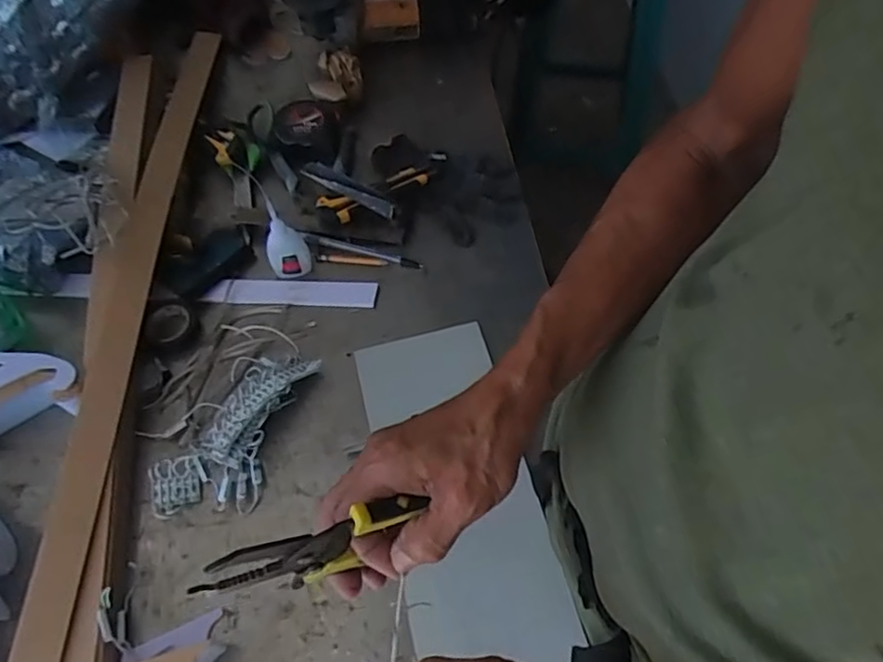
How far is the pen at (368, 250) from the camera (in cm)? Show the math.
Edges: (303, 236), (421, 266)
True size across the view ≈ 14.3 cm
Apparent size = √((421 - 303)² + (266 - 236)²) = 122 px
Focal length ≈ 620 px
Distance = focal length · true size / apparent size = 620 · 14.3 / 122 = 72.7 cm
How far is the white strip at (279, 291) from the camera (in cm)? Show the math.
Edges: (209, 291), (377, 295)
True size across the view ≈ 19.1 cm
Apparent size = √((377 - 209)² + (295 - 291)²) = 168 px
Distance = focal length · true size / apparent size = 620 · 19.1 / 168 = 70.5 cm
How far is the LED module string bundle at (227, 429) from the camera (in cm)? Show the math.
Edges: (319, 359), (165, 518)
True size across the view ≈ 21.8 cm
Apparent size = √((319 - 165)² + (518 - 359)²) = 221 px
Distance = focal length · true size / apparent size = 620 · 21.8 / 221 = 61.2 cm
